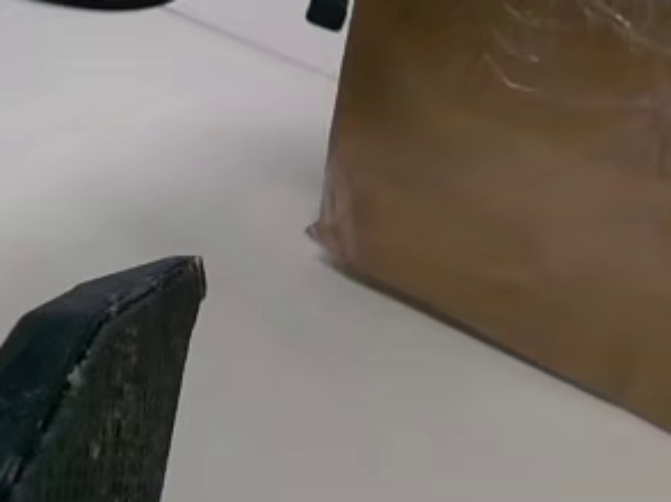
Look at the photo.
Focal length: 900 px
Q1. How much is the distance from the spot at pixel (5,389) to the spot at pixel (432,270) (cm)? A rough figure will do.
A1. 23

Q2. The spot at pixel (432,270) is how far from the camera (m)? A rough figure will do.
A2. 0.30

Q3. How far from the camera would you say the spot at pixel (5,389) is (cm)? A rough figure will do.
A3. 7

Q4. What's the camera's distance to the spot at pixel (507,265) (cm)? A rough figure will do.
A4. 28

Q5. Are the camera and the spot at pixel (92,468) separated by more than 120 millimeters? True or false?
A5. false

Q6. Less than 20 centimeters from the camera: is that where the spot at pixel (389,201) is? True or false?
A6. false

